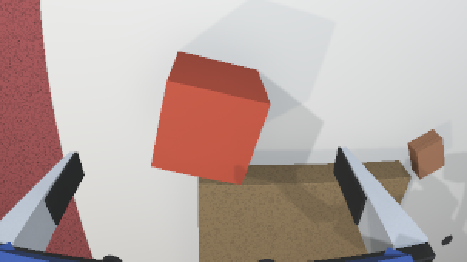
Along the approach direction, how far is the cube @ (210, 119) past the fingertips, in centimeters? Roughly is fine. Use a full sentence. Measured along the approach axis, the fingertips are short of the cube @ (210, 119) by 8 cm.
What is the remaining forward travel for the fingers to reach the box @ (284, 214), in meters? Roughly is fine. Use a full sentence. The axial distance from the jaws to the box @ (284, 214) is 0.11 m.
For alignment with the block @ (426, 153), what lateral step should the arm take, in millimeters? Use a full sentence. The arm's lateral step to align the jaws with the block @ (426, 153) is 204 mm to the right.
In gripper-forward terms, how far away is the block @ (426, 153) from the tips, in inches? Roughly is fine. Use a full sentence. The forward distance from the fingertips along the approach axis to the block @ (426, 153) is 5 in.
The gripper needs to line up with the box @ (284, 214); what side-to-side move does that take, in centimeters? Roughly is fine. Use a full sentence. The horizontal offset in the image from the tool tip to the box @ (284, 214) is 6 cm to the right.
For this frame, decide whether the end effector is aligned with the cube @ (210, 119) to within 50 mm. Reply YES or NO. YES
